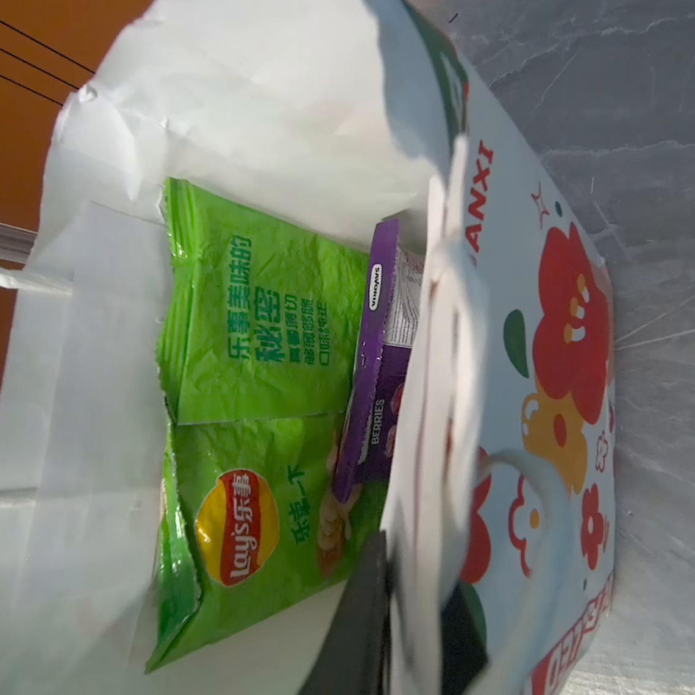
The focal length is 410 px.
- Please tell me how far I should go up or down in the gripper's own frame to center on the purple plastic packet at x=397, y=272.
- You'd move 2.0 cm up.
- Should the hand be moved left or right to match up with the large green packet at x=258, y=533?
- The answer is left.
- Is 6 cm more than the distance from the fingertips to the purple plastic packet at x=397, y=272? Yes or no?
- no
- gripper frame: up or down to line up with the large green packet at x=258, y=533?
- Move the gripper down.
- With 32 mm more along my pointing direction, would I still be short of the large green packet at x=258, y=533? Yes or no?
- yes
